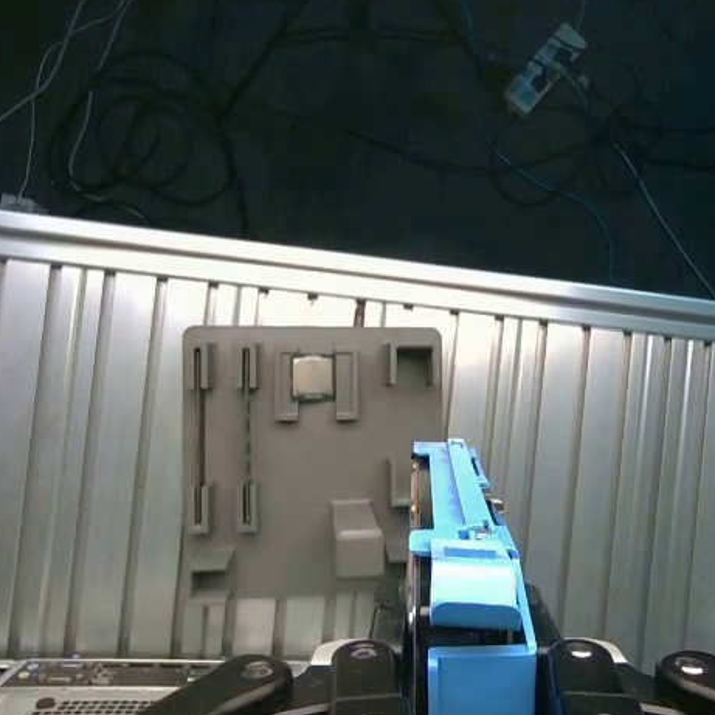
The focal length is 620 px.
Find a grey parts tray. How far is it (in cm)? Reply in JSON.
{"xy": [306, 417], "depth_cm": 49.3}
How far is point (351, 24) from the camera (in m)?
1.309
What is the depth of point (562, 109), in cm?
138.6
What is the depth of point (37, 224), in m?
0.473
